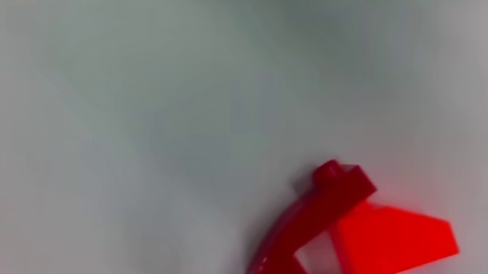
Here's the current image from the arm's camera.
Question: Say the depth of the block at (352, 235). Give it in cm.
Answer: 18.2 centimeters

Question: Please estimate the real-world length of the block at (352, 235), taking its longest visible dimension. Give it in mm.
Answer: 34 millimeters

